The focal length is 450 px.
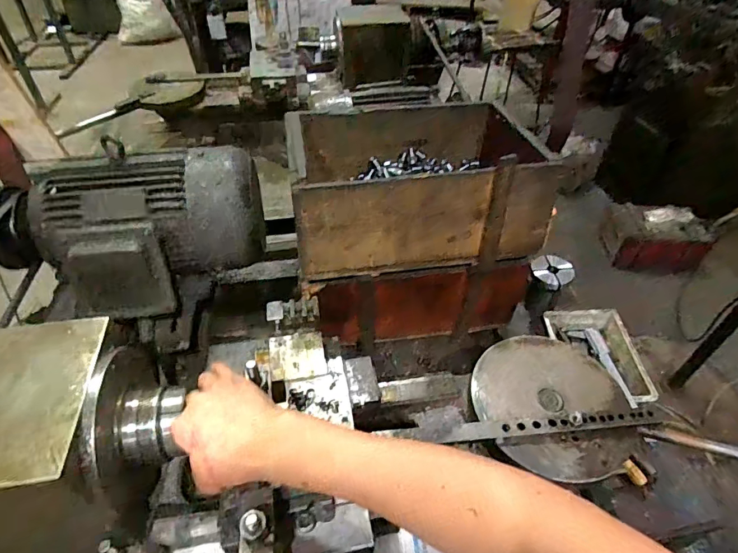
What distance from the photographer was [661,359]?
161.7 centimetres

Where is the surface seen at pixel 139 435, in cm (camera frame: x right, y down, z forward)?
(-20.4, 14.2, 39.9)

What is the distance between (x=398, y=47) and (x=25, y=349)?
42.98 inches

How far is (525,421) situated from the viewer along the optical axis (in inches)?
20.21

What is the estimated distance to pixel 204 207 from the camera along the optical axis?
62.9cm

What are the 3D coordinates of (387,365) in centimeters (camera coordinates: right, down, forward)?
(3.1, 14.9, 75.1)

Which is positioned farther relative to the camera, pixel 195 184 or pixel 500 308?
pixel 500 308

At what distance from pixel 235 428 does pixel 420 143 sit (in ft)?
1.909

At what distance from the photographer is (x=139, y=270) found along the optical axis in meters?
0.594

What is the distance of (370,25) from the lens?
1.137m

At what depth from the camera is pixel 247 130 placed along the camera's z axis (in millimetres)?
1442

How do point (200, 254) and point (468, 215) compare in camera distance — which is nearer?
point (468, 215)

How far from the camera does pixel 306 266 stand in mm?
617

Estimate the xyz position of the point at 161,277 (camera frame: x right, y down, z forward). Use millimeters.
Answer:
(-282, 2, 610)

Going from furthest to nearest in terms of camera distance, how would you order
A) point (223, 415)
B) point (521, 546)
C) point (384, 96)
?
point (384, 96)
point (223, 415)
point (521, 546)

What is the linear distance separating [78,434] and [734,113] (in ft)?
7.734

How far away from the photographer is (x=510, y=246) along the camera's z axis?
65.6 centimetres

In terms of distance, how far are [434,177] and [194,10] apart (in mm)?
2505

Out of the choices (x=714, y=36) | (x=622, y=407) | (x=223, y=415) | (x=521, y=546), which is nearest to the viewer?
(x=521, y=546)

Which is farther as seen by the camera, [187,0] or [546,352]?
[187,0]

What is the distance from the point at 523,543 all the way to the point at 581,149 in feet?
8.323

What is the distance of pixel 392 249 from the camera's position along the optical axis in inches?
24.20

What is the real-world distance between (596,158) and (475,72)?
2.773 feet
